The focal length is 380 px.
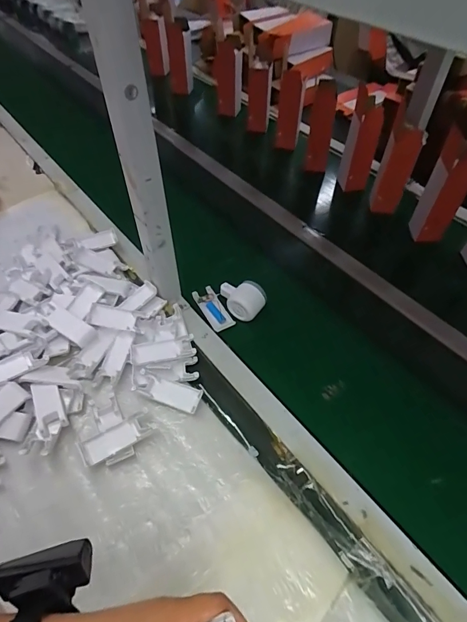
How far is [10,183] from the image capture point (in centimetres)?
96.7

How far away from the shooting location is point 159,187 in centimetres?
53.3

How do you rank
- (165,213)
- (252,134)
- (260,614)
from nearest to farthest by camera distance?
(260,614) < (165,213) < (252,134)

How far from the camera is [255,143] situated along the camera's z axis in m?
1.187

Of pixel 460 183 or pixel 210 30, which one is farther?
pixel 210 30

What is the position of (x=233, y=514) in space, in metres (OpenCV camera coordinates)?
(0.000, 0.259, 0.480)

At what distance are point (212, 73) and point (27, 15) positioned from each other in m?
1.059

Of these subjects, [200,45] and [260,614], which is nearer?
[260,614]

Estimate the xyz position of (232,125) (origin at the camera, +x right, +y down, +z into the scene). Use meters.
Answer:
(-0.003, -0.639, 1.299)

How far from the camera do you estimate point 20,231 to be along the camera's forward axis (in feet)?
2.768

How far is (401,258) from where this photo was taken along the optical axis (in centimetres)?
92.1

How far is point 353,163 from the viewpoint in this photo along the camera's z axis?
901 millimetres

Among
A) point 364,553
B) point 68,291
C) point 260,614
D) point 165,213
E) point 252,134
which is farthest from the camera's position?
point 252,134

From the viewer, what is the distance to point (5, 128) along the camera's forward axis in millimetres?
1082

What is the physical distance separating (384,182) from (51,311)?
75.1 cm

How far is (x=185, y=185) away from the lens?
104.9cm

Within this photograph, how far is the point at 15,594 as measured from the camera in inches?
11.44

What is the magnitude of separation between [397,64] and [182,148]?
2.773ft

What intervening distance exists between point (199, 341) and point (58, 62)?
150.0 cm

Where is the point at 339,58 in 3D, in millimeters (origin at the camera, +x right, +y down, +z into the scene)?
(363, -870, 1300)

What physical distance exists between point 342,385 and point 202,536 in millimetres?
303

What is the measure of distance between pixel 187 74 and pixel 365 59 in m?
0.614

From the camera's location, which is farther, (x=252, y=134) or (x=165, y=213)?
(x=252, y=134)
